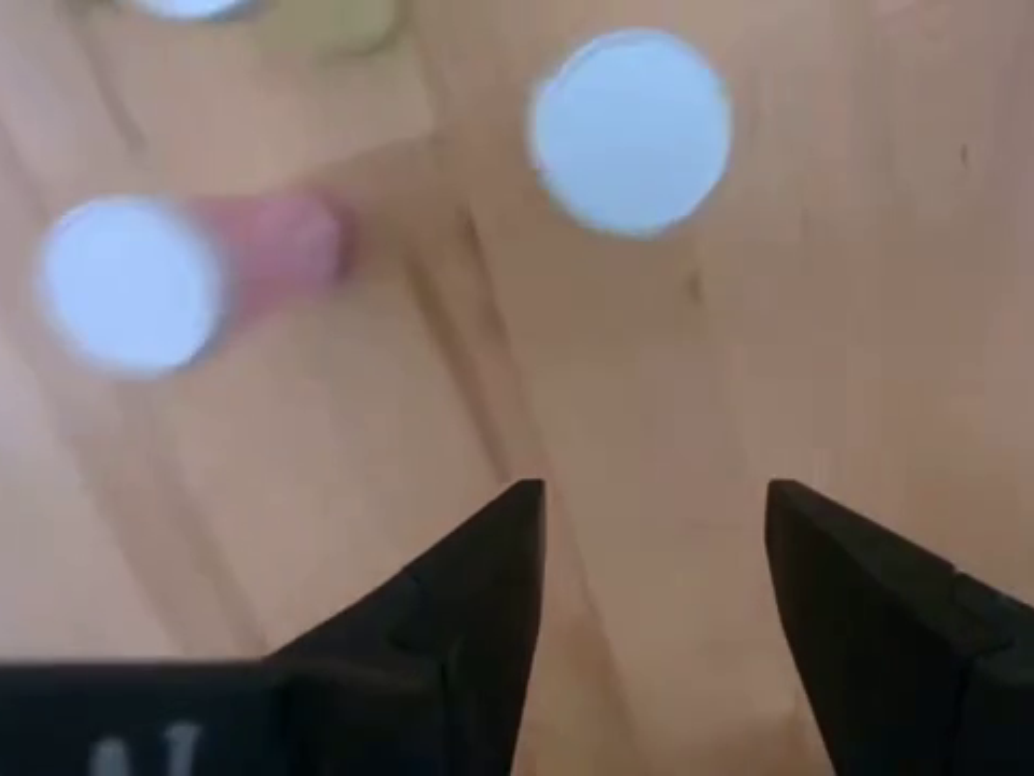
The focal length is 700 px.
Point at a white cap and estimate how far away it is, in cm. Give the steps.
Location: (134, 283)
Edge pixels: (39, 286), (225, 286)
Apparent size = 225 − 39 = 186 px
True size ≈ 2.5 cm
Distance from the camera = focal length × true size / apparent size = 700 × 2.5 / 186 = 9.4 cm
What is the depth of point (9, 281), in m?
0.16
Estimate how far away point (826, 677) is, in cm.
8.6
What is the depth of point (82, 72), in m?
0.14
